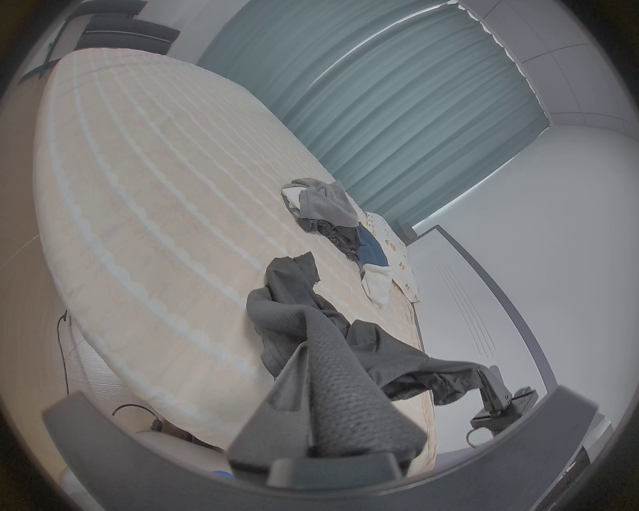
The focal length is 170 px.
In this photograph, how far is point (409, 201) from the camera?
154.0 cm

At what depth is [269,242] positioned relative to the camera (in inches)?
13.53

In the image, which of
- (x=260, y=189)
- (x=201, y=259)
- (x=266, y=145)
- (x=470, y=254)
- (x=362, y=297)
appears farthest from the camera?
(x=470, y=254)

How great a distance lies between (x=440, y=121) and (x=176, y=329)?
2.013 m

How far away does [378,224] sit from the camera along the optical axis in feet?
3.681

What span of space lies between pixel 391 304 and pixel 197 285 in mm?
722

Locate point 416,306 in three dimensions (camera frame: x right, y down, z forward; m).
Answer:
(0.535, 0.279, 0.850)

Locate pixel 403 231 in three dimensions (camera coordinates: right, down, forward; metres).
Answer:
(0.786, -0.228, 1.508)

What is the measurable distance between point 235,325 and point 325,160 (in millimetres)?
1673

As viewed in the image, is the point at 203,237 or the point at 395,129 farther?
the point at 395,129

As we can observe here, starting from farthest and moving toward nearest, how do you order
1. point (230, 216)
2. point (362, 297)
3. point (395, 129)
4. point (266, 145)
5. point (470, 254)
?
point (395, 129) → point (470, 254) → point (266, 145) → point (362, 297) → point (230, 216)

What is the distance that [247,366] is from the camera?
0.595ft

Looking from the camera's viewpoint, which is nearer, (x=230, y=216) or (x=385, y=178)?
(x=230, y=216)

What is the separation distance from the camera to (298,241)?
42.4 cm

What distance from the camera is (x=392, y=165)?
1413mm

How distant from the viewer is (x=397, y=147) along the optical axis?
1.320 metres

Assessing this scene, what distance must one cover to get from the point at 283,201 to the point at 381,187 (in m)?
1.373

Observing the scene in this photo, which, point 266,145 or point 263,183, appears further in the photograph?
point 266,145

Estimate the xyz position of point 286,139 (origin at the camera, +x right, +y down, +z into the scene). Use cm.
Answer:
(-19.7, -69.4, 90.5)

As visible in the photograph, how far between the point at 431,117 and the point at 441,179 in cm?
58.0

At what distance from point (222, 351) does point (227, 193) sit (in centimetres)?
29.1

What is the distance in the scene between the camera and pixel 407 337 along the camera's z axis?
0.640 meters

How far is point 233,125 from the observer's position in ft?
1.641
